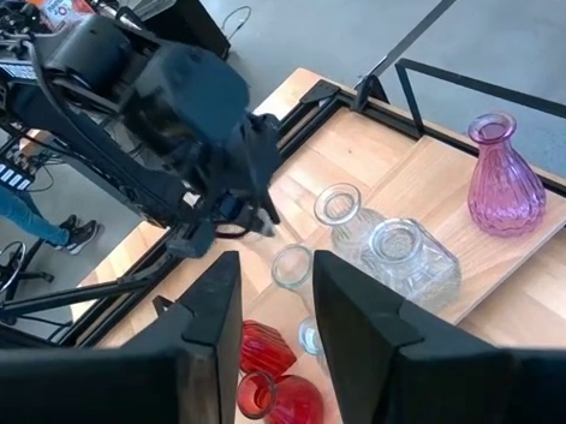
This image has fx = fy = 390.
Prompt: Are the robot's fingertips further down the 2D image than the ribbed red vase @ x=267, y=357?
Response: No.

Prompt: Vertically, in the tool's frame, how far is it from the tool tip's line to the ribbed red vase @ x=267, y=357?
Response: 0.257 meters down.

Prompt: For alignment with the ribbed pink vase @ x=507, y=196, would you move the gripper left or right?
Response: Right.

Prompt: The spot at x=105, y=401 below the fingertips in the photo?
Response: Yes.

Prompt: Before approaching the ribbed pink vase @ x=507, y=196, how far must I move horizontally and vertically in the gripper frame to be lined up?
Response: 0.255 meters right, 0.067 meters down.

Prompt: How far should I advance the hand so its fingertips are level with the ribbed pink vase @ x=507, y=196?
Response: Around 0.260 meters.

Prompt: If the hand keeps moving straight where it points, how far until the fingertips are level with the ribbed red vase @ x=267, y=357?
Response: Around 0.255 meters.

